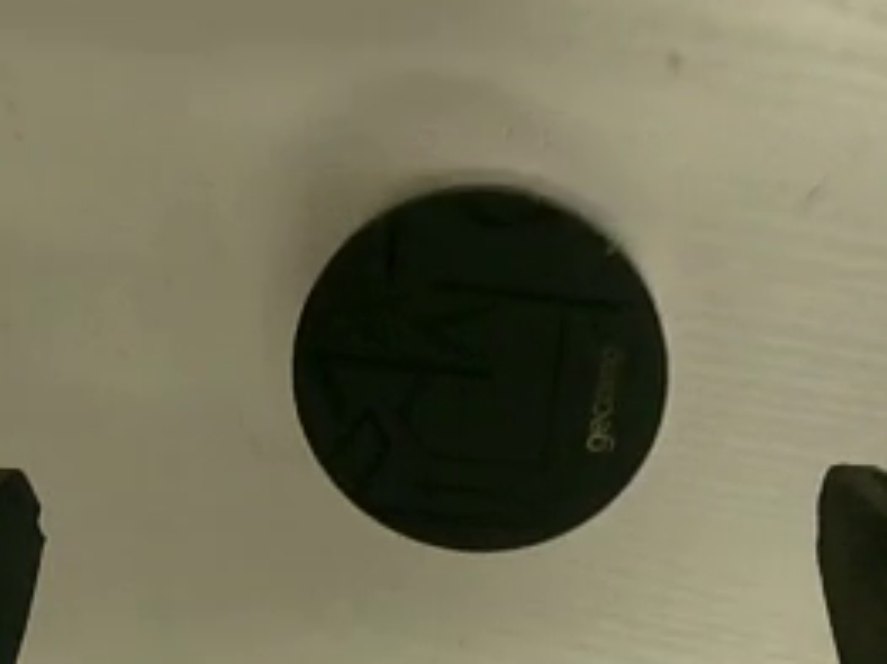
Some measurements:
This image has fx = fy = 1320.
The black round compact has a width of 63 mm.
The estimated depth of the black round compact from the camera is 223 mm.
